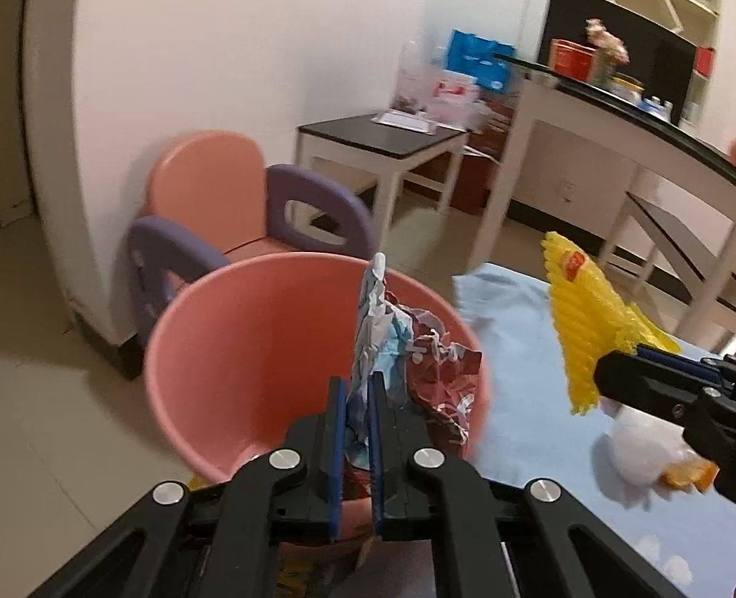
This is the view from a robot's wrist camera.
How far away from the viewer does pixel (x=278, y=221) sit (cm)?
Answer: The camera is 81.6 centimeters from pixel (x=278, y=221).
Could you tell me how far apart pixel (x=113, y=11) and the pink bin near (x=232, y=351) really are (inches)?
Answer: approx 21.9 inches
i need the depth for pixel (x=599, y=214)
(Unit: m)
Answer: 1.712 meters from the camera.
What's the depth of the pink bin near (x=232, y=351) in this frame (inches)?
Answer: It's 12.3 inches away.
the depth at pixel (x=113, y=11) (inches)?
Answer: It's roughly 13.7 inches from the lens.
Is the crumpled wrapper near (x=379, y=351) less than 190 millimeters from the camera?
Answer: Yes.
